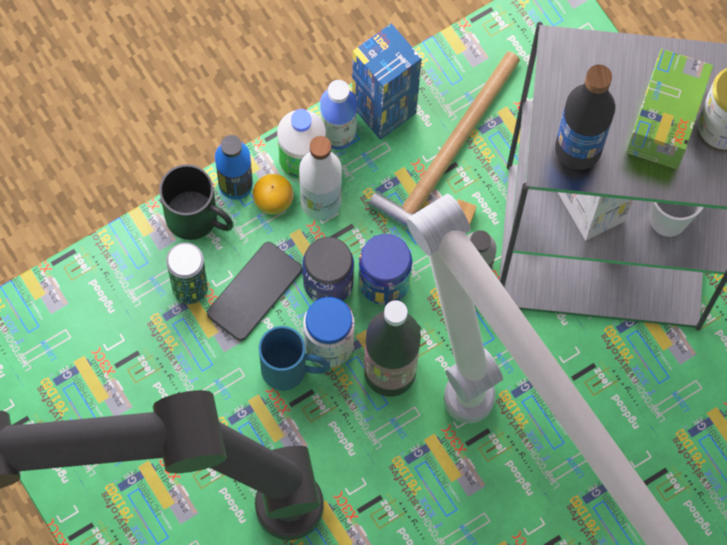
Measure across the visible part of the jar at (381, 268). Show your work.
Actual size ≈ 7.6 cm
Endpoints: (358, 268), (411, 270)
Apparent size = √((411 - 358)² + (270 - 268)²) = 53 px
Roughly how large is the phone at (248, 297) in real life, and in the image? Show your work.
Actual size ≈ 14.6 cm
Endpoints: (223, 328), (286, 253)
Apparent size = √((286 - 223)² + (328 - 253)²) = 98 px
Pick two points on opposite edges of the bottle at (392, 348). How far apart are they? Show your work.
Actual size ≈ 7.4 cm
Endpoints: (365, 347), (419, 350)
Apparent size = √((419 - 365)² + (350 - 347)²) = 54 px
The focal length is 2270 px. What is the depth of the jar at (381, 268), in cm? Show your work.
Distance from the camera = focal length · actual size / apparent size = 2270 · 7.6 / 53 = 325.5 cm
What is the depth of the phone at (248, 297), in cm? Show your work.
Distance from the camera = focal length · actual size / apparent size = 2270 · 14.6 / 98 = 338.2 cm
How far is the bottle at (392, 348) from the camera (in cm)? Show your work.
Distance from the camera = focal length · actual size / apparent size = 2270 · 7.4 / 54 = 311.1 cm
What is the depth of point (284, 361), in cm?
330.8
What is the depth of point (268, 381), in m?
3.278
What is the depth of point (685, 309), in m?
3.334
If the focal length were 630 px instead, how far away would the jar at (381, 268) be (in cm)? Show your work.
Distance from the camera = focal length · actual size / apparent size = 630 · 7.6 / 53 = 90.3 cm
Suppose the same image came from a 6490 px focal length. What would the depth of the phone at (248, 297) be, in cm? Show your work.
Distance from the camera = focal length · actual size / apparent size = 6490 · 14.6 / 98 = 966.9 cm
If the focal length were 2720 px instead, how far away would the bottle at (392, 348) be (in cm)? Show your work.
Distance from the camera = focal length · actual size / apparent size = 2720 · 7.4 / 54 = 372.7 cm
